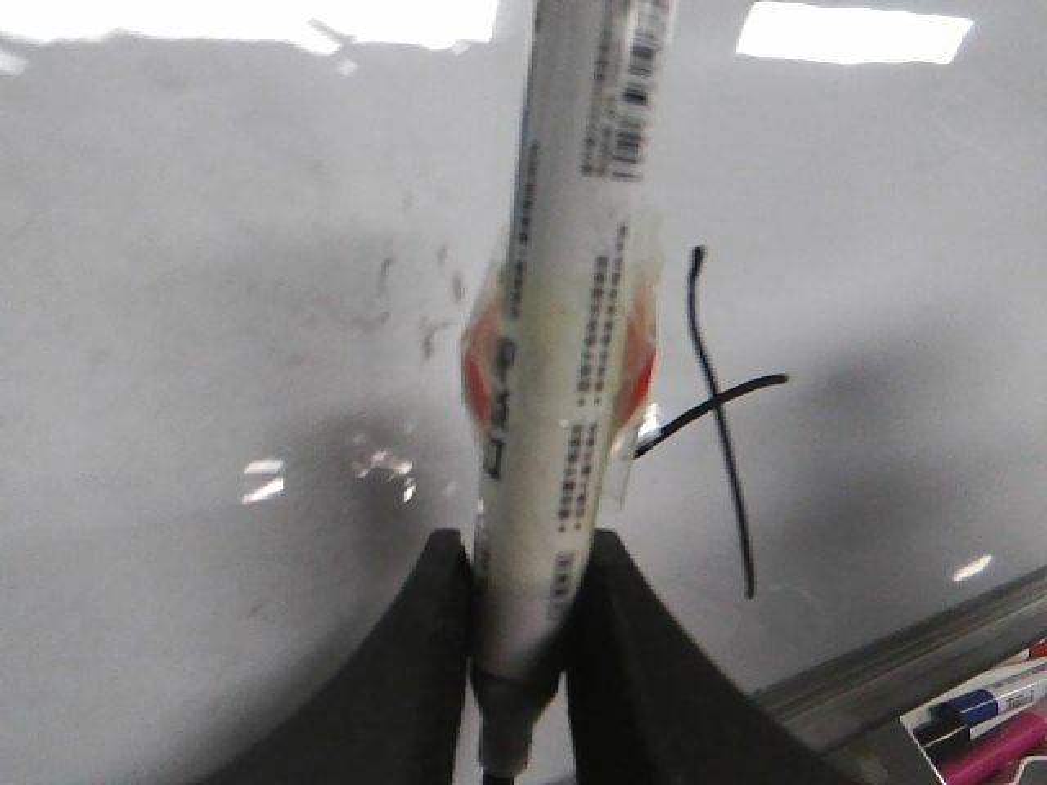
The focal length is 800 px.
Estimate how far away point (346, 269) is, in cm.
14.7
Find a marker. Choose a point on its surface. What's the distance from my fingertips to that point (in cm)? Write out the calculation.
Where the fingertips would meet: at (521, 589), depth ≈ 11.6 cm
Marker: at (558, 358), depth ≈ 9.5 cm
Forward = object depth - fingertip depth = 9.5 - 11.6 = -2.1 cm
Right of the fingertips ≈ 0.4 cm
Down from the fingertips ≈ -3.3 cm
Straight-line distance = √(forward² + right² + down²) = √((-2.1)² + 0.4² + (-3.3)²) = 3.9 cm
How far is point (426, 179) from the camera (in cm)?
15.7
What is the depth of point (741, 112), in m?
0.202
